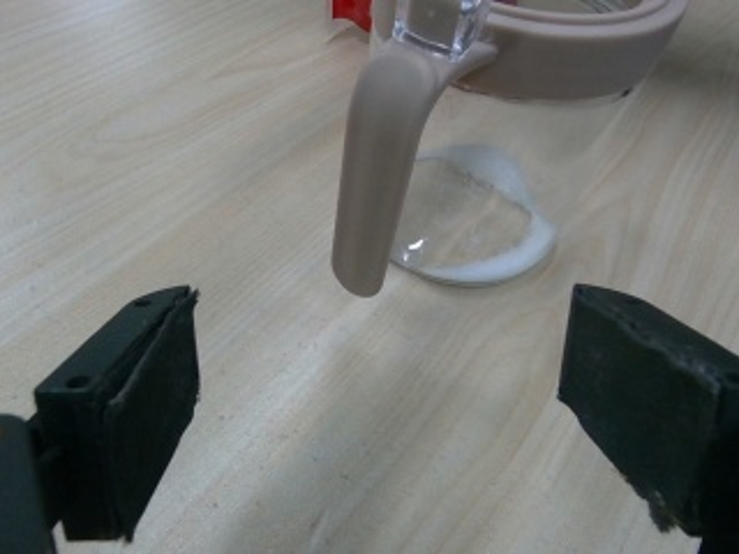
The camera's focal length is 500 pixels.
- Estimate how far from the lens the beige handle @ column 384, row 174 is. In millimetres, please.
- approx. 116 millimetres
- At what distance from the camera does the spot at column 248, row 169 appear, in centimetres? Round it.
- approx. 21 centimetres
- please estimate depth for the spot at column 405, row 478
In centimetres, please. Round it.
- approx. 14 centimetres
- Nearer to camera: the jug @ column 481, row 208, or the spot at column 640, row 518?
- the spot at column 640, row 518
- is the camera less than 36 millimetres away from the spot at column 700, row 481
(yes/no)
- no
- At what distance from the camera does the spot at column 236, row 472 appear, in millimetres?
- approx. 137 millimetres
